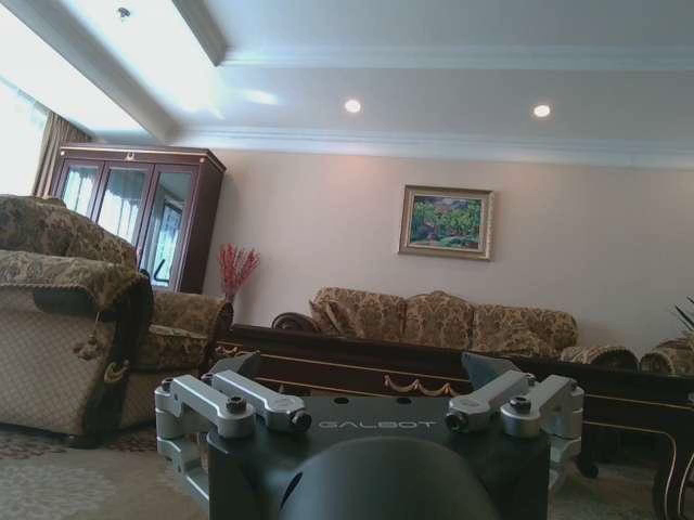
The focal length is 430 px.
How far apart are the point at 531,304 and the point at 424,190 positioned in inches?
53.02

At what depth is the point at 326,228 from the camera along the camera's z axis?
12.864ft

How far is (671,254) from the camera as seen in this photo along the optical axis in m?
3.419

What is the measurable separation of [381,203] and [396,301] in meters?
0.991

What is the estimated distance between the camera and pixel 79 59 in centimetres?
317.7

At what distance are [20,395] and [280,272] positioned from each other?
8.139 ft

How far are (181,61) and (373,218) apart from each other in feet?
6.639

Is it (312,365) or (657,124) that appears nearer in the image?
(312,365)

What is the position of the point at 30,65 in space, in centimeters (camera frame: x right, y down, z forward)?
(-243.7, -155.0, 330.4)

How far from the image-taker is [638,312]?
3357 mm

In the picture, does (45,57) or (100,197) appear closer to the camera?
(45,57)

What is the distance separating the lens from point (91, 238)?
7.233 feet

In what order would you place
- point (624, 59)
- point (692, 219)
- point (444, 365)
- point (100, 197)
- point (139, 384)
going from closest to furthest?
point (444, 365)
point (139, 384)
point (624, 59)
point (692, 219)
point (100, 197)

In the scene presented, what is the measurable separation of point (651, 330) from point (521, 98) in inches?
82.60

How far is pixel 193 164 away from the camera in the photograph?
379.7 centimetres

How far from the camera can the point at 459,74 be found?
306.9 cm

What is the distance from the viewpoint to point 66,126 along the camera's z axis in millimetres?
4191

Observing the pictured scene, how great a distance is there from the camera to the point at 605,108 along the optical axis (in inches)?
127.87

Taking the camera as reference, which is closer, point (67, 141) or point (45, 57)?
point (45, 57)

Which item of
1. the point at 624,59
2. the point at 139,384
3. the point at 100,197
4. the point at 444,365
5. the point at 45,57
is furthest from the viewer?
the point at 100,197

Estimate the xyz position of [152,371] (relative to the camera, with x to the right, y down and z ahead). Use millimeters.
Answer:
(-816, 468, 1822)

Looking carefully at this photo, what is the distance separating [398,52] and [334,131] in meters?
1.145

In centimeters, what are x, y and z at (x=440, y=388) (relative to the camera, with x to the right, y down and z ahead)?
(35.8, 45.4, 152.9)
